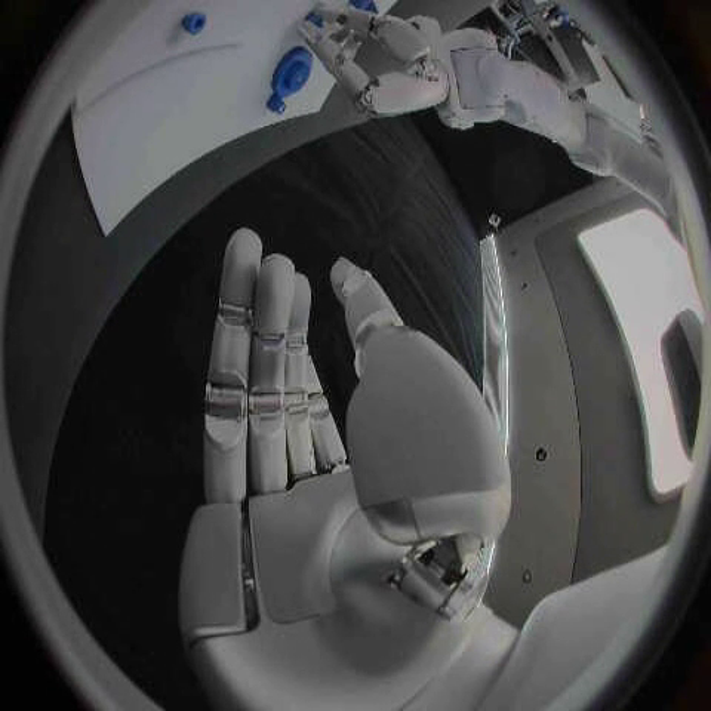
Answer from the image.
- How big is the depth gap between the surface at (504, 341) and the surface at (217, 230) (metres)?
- Close to 1.58 metres.
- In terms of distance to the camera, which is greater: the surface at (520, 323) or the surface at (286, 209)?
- It's the surface at (520, 323).
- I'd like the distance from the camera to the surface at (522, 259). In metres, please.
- 1.92 metres from the camera.
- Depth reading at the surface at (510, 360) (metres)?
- The depth is 1.67 metres.
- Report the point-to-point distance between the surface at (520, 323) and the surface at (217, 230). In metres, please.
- ~2.55 metres
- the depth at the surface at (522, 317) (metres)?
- I'd estimate 1.71 metres.
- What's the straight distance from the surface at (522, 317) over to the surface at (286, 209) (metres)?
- 2.46 metres
